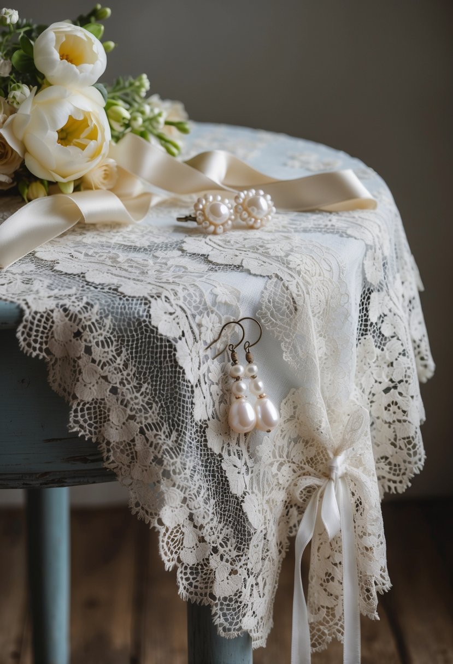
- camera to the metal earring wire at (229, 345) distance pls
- 42.1 cm.
